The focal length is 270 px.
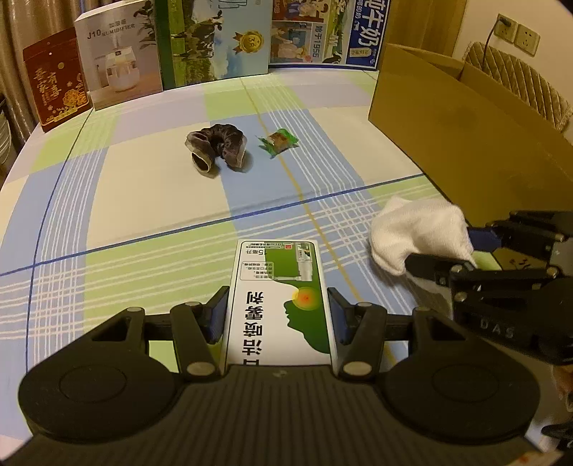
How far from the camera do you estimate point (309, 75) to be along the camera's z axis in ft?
1.523

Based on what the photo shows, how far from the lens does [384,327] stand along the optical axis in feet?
0.265

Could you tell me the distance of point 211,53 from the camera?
1.239 feet

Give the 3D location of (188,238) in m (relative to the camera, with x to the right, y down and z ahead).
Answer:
(-0.077, 0.009, 0.218)

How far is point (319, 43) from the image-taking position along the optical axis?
0.457 meters

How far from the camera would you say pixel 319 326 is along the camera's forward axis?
0.382ft

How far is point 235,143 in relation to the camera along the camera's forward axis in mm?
253

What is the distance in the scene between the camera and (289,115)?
1.162ft

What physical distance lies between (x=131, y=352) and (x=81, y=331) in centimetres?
15.6

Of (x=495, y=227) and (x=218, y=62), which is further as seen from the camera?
(x=218, y=62)

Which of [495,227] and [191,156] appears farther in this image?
[191,156]

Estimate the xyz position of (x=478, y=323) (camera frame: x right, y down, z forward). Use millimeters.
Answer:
(102, 49, 103)

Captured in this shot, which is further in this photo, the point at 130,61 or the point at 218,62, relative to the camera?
the point at 218,62

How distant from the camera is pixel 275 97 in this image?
1.272 ft

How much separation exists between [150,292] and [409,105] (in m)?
0.342

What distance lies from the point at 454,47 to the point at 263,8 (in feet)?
2.554

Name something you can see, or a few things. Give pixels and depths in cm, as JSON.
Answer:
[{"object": "green-wrapped candy", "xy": [278, 142], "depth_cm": 28.9}, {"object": "dark brown scrunchie", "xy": [216, 146], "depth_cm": 26.2}]

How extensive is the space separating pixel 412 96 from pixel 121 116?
417 millimetres
